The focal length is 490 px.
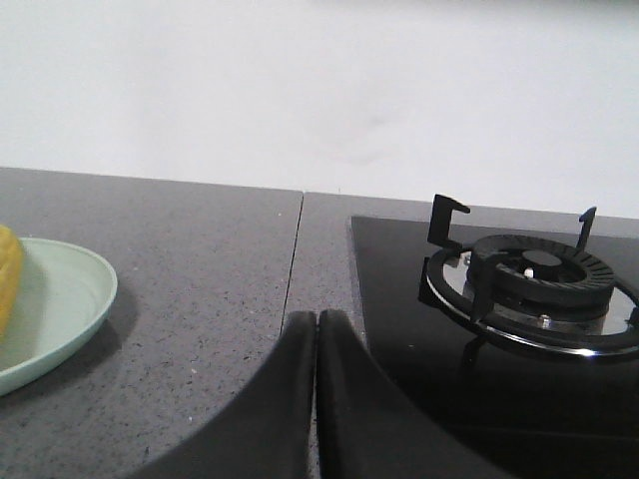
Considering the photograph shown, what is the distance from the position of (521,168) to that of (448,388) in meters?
0.453

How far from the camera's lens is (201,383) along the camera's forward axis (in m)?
0.294

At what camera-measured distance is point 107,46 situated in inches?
24.43

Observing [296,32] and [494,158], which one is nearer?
[296,32]

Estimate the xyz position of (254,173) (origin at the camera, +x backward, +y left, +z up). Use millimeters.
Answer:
(-676, 89, 71)

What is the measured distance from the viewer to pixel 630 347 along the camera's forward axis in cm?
35.5

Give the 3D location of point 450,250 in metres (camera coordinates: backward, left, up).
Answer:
(-0.477, -0.127, -0.025)

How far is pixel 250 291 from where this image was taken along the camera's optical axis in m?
0.403

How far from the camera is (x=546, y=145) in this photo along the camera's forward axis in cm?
65.9

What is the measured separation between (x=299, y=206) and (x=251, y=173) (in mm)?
101

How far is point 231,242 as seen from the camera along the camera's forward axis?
0.494 metres

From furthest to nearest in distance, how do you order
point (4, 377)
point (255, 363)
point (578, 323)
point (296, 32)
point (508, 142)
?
point (508, 142), point (296, 32), point (578, 323), point (255, 363), point (4, 377)

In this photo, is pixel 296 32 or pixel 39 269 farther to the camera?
pixel 296 32

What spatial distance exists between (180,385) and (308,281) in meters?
0.162

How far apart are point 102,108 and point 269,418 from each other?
663 mm

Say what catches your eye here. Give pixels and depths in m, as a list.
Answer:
- green plate (70, 300): 0.350 m
- burner grate (529, 274): 0.401 m

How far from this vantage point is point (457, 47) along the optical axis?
0.616 meters

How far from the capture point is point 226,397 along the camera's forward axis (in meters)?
0.285
